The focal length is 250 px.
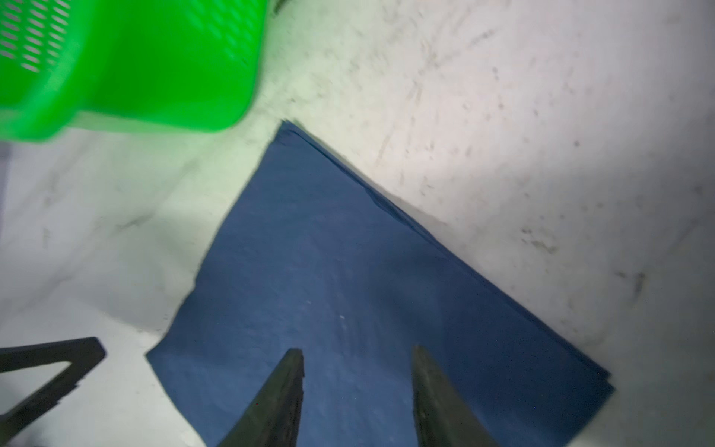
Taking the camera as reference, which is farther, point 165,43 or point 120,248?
point 120,248

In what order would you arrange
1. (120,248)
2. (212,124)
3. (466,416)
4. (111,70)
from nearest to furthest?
(466,416), (111,70), (212,124), (120,248)

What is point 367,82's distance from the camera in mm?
146

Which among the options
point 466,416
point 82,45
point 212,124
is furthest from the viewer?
point 212,124

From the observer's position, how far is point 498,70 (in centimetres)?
11.9

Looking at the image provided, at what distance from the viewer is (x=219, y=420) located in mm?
168

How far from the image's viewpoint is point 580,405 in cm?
9.7

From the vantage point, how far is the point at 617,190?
9.9cm

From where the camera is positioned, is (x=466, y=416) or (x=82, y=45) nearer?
(x=466, y=416)

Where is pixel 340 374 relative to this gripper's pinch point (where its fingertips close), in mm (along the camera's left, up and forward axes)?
(5, -29, 41)

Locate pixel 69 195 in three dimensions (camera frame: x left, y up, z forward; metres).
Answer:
(0.332, 0.023, 0.293)

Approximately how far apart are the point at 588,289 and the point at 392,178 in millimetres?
93

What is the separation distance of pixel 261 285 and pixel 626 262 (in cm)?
17.9

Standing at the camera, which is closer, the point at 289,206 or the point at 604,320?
the point at 604,320

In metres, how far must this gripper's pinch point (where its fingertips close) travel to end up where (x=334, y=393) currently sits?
0.06

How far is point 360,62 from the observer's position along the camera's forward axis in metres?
0.15

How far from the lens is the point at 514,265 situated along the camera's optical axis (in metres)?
0.11

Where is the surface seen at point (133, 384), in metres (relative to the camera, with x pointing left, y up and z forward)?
(0.187, -0.134, 0.213)

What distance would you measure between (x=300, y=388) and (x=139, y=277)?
0.21 meters

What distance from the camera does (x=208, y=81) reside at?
15.0cm

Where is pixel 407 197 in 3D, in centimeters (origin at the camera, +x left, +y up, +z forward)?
(-2.9, 0.9, 13.1)

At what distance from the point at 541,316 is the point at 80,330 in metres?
0.40

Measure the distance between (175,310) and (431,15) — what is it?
25.8 cm

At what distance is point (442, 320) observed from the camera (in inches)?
4.61

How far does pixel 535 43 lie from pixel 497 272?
0.324 ft

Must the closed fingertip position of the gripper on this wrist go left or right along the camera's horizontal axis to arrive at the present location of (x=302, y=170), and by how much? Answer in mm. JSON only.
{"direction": "left", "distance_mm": 30}

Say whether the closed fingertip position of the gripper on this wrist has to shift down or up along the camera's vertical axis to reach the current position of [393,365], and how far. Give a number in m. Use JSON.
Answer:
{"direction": "down", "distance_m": 0.019}
